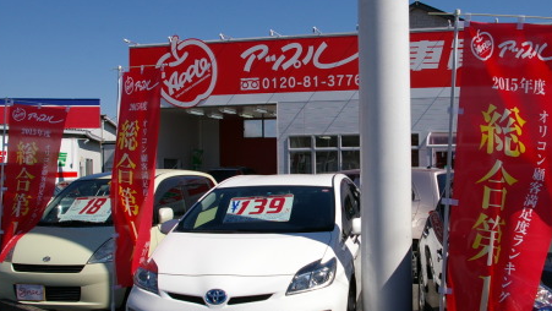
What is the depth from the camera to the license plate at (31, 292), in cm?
665.0
